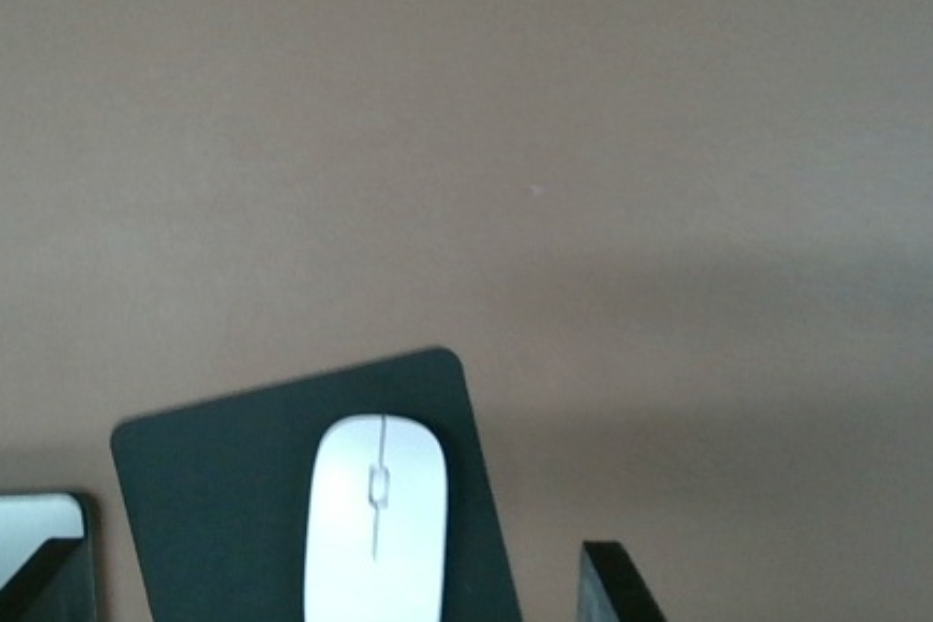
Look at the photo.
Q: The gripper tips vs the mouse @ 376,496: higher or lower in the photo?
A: lower
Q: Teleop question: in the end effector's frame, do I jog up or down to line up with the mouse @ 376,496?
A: down
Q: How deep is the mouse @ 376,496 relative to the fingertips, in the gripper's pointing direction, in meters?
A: approx. 0.184 m
